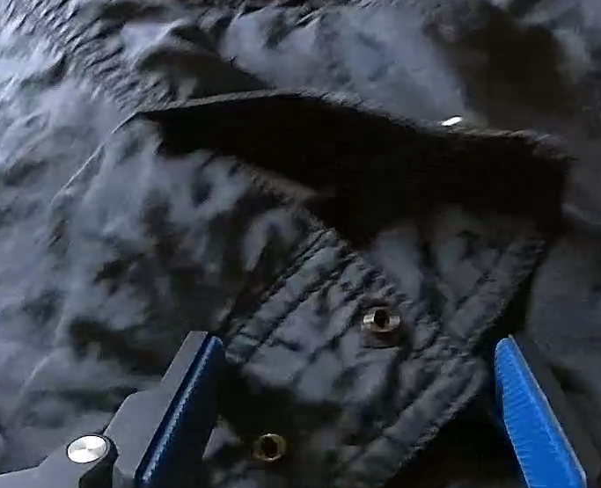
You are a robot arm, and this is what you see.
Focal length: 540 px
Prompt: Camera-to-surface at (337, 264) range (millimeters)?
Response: approximately 119 mm

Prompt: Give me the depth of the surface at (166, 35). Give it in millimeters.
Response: approximately 159 mm

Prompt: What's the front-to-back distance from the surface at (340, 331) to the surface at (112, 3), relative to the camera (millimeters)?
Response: approximately 61 mm

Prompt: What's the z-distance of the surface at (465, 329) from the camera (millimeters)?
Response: approximately 114 mm

